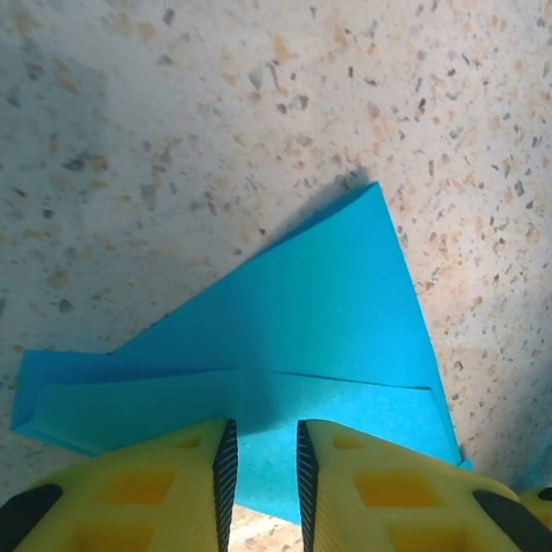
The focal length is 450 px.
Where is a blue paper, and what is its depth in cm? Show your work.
Position in the image: (312, 332)
Edges: (71, 448), (423, 321)
Size in the image = √((423 - 71)² + (448 - 321)²) = 374 px
Physical size ≈ 8.5 cm
Depth = focal length · physical size / size in the image = 450 · 8.5 / 374 = 10.2 cm
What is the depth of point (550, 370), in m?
0.156
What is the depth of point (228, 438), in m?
0.084
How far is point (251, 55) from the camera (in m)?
0.076
